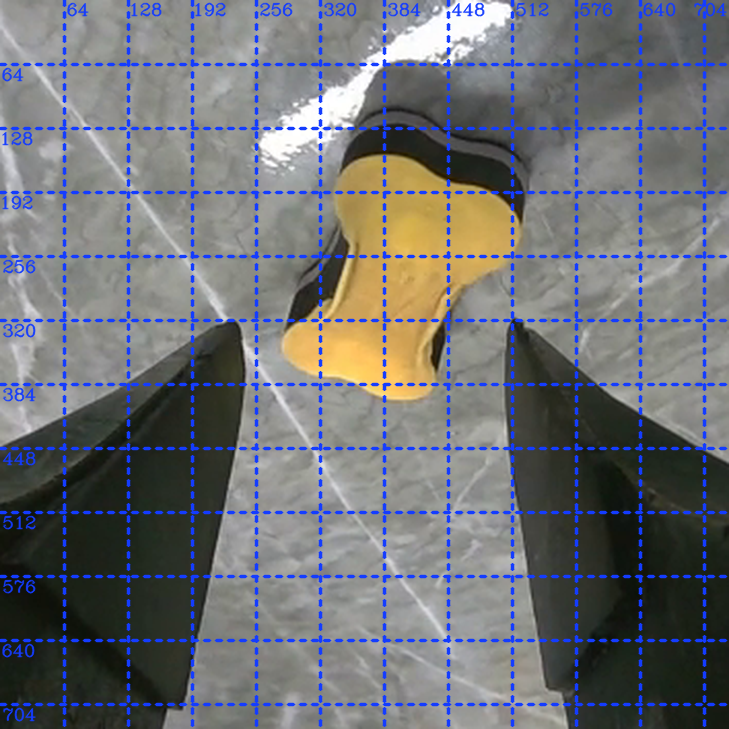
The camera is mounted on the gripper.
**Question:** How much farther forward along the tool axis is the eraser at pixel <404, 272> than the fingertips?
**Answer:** 2.3 cm more.

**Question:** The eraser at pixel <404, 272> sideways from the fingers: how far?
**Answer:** Approximately 0.6 cm to the right.

